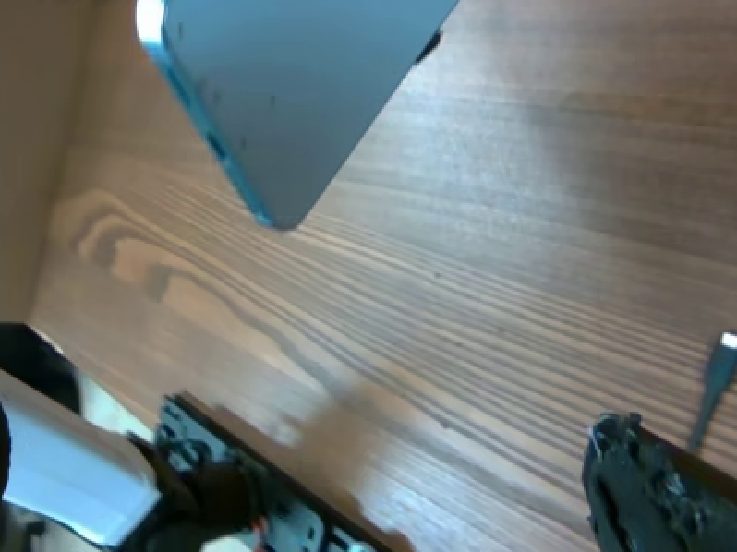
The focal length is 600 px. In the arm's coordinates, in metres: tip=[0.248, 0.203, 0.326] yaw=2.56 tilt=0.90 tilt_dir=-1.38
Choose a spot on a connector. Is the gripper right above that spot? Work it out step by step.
Connector: pixel (721, 359)
Going straight down, the gripper lands at: (684, 355)
Gap right in the image ≈ 0.018 m
Gap up in the image ≈ -0.002 m
Image right, in the arm's axes = (cos(yaw), sin(yaw)) = (cos(2.56), sin(2.56)) = (-0.836, 0.549)
Image up, in the arm's axes = (-sin(yaw), cos(yaw)) = (-0.549, -0.836)
Move = gap right × image right + gap up × image up = 0.018 × (-0.836, 0.549) + (-0.002) × (-0.549, -0.836) = (-0.014, 0.012) m
New position = tip + move = (0.248, 0.203) + (-0.014, 0.012) = (0.234, 0.215) m
Length of the move = √((-0.014)² + 0.012²) = 0.018 m
Lined up (within 0.02 m)? 0.018 < 0.02, so yes
